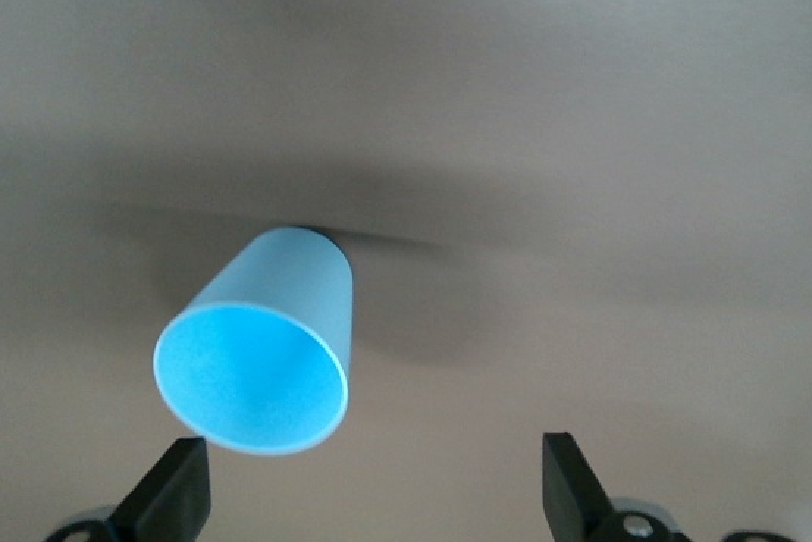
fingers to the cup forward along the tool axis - 10.9 centimetres
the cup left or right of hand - left
